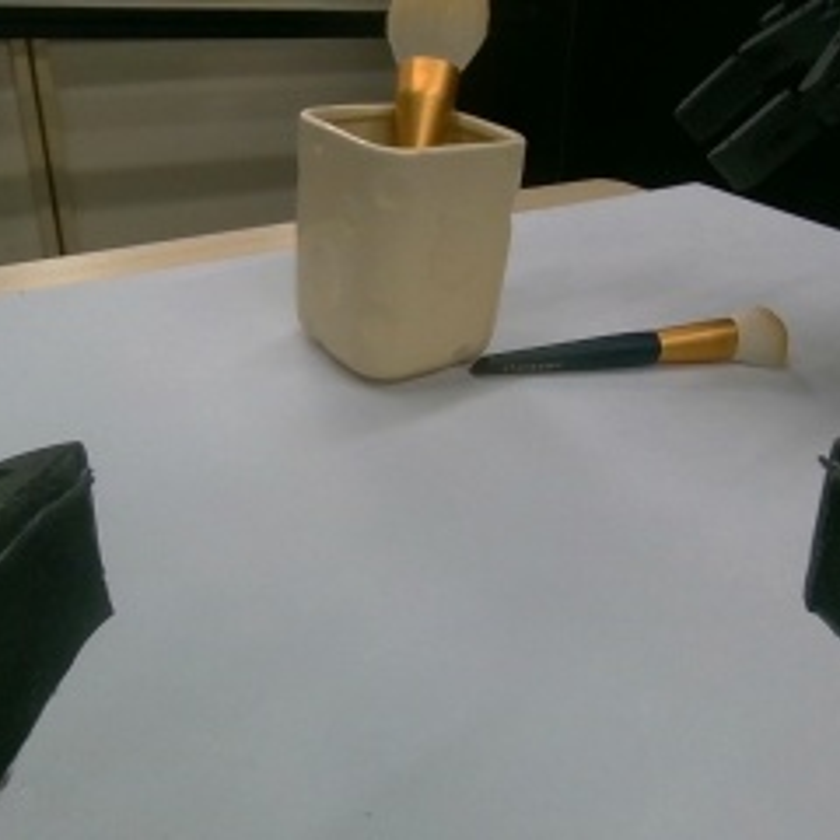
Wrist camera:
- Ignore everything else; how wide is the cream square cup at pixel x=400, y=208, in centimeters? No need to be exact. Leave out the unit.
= 10
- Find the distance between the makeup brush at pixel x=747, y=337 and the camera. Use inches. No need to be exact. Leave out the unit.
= 15
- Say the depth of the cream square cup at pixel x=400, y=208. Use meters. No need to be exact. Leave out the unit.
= 0.30
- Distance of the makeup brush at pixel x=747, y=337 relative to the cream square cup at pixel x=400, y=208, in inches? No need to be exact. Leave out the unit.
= 8
